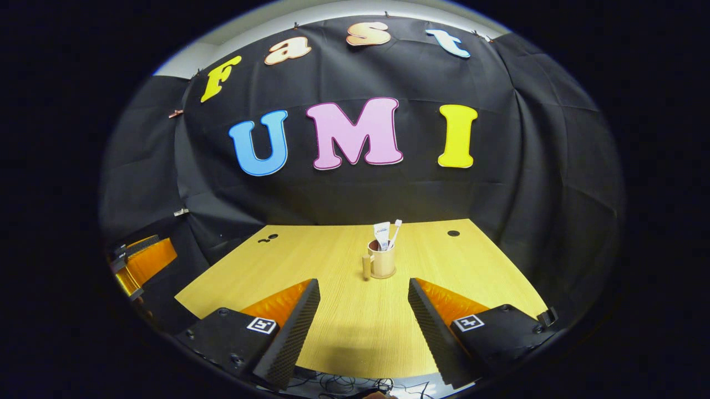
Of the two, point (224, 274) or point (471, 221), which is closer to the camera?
point (224, 274)

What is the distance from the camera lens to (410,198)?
750mm

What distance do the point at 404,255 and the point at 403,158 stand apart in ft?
1.387

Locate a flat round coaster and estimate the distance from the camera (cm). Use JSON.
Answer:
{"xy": [384, 275], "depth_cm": 48.9}

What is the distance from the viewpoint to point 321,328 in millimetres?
316

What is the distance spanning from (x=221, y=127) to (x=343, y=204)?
801 mm

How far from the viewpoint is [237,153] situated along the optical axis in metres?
0.698

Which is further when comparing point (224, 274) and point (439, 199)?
point (439, 199)

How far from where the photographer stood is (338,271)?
530 mm

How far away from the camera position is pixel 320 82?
0.572 metres

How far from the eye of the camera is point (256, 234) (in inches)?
32.40

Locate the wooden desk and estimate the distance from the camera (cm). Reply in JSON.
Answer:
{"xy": [332, 310], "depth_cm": 37.4}

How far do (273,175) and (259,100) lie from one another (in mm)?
432

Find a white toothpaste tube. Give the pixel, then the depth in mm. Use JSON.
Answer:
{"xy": [381, 229], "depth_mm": 504}

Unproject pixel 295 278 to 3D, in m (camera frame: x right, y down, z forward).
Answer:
(-0.193, 0.271, 0.503)

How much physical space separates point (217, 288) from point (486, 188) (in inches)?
47.57

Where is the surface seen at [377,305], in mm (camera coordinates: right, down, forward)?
(54, 291, 383)

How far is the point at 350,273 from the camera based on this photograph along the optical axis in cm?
51.6

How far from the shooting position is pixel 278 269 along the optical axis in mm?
551
